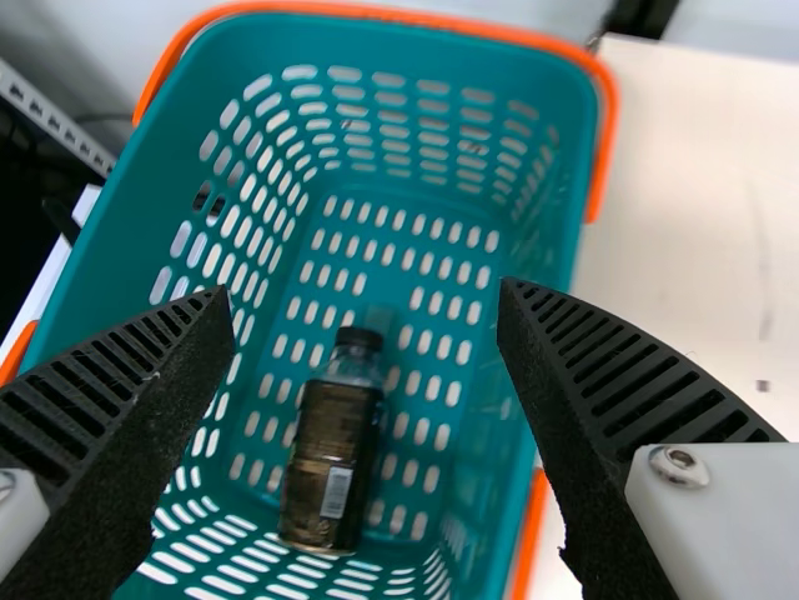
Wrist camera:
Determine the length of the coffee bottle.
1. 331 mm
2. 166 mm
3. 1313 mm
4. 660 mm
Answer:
2
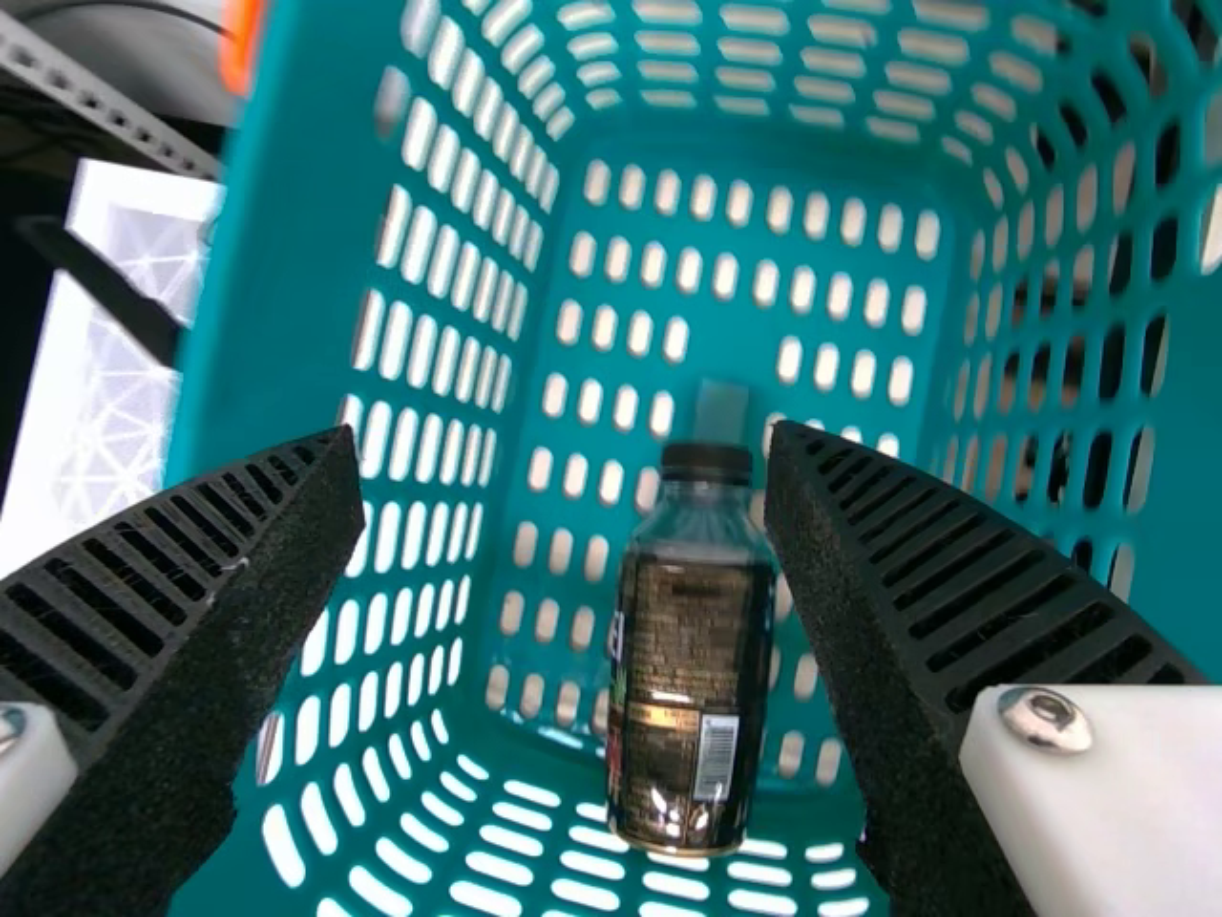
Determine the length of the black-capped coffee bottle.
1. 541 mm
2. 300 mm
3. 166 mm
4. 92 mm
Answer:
3
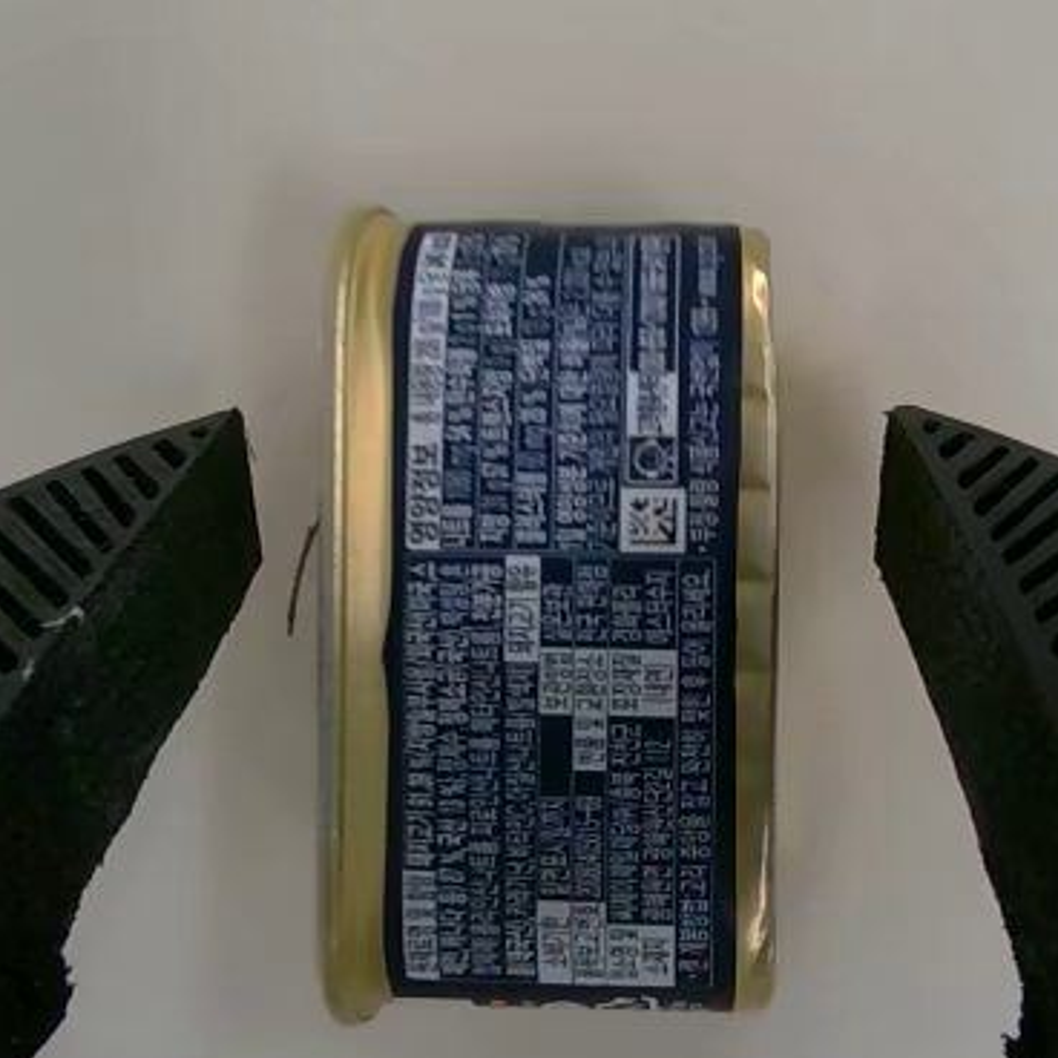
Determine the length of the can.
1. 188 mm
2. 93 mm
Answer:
2
